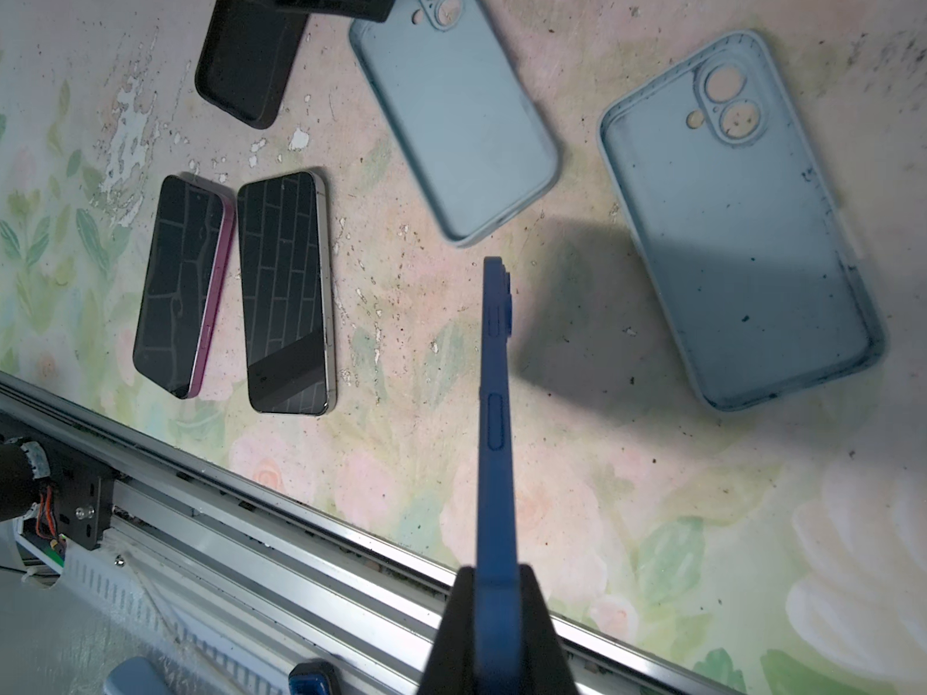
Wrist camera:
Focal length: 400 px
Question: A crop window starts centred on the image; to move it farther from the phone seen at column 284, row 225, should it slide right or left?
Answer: right

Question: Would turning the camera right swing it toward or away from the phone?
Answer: away from

